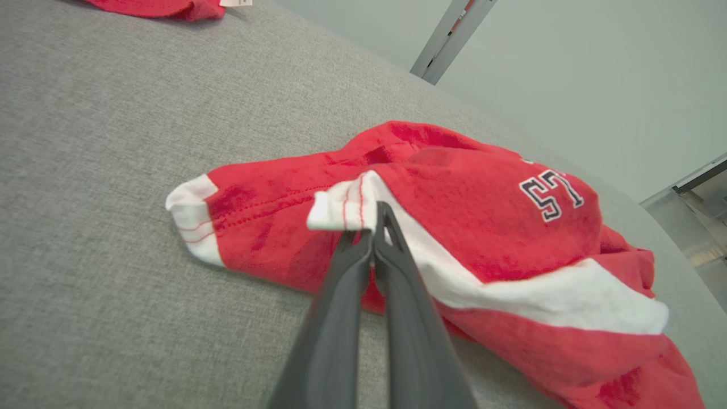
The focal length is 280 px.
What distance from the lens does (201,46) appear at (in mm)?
197

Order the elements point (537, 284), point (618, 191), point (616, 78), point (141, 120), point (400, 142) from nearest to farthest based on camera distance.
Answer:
point (537, 284) → point (141, 120) → point (400, 142) → point (618, 191) → point (616, 78)

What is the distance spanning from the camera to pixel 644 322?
13.4 centimetres

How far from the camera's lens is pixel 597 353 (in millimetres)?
120

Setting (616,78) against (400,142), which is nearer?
(400,142)

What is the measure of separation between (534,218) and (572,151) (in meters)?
0.906

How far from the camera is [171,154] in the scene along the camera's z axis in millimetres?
138

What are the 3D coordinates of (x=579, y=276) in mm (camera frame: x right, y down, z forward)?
(95, 36, 121)

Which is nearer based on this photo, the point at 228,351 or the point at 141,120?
the point at 228,351

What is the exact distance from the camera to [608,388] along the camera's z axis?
0.140 m

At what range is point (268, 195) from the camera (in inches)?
4.79

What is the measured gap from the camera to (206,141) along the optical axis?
0.151 metres

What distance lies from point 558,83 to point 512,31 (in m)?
0.194

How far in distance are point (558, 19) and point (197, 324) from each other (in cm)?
79.0

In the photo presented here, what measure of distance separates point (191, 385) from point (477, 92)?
769mm

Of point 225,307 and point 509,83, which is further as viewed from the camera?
point 509,83

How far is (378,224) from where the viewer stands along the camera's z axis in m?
0.093

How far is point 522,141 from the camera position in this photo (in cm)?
38.3

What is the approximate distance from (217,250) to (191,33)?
18.4 centimetres

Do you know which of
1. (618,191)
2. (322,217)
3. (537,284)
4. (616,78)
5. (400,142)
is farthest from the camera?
(616,78)

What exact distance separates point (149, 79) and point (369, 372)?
0.659ft

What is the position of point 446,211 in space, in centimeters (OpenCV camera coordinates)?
(3.3, 0.7, 11.3)

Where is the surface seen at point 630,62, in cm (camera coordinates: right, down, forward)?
(63.1, -31.7, 62.8)
